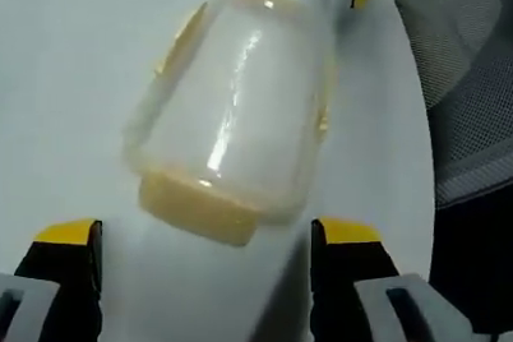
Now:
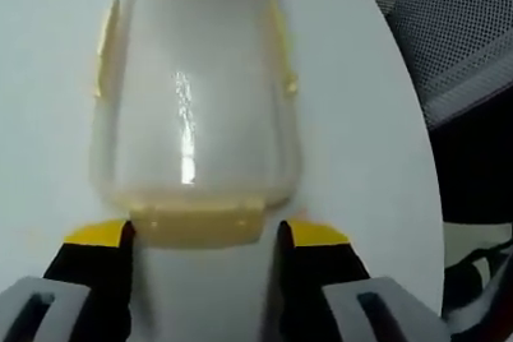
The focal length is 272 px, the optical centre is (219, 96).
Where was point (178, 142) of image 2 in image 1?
[216, 130]
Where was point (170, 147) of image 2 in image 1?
[205, 134]
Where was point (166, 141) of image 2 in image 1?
[204, 128]
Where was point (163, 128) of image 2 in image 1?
[205, 118]
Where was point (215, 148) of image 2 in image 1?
[242, 149]
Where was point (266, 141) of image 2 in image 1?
[287, 159]
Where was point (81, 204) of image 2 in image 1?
[107, 151]
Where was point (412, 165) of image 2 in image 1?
[411, 230]
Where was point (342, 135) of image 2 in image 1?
[355, 180]
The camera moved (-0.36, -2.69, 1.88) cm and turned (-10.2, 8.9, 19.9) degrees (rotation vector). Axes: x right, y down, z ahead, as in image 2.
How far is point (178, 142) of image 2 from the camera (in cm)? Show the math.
Same point in image 1: (216, 130)
Lens distortion: small
Without the rotation = (216, 130) rotated by (10.2, -8.9, -19.9) degrees = (178, 89)
Disparity in y = 89 - 142 = -53 px
Pixels from centre = 89 - 96 = -7 px
Depth = (focal length * move down - pixels from centre * move ahead) / disparity = (272 * (-2.69) - (-7) * 1.88) / (-53) = (-731.68 - (-13.16)) / (-53) = -718.52 / (-53) = 13.6 cm
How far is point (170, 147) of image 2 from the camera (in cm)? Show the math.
Same point in image 1: (205, 134)
Lens distortion: small
Without the rotation = (205, 134) rotated by (10.2, -8.9, -19.9) degrees = (169, 96)
Disparity in y = 96 - 147 = -51 px
Pixels from centre = 96 - 96 = 0 px
Depth = (focal length * move down - pixels from centre * move ahead) / disparity = (272 * (-2.69) - 0 * 1.88) / (-51) = (-731.68 - 0) / (-51) = -731.68 / (-51) = 14.3 cm
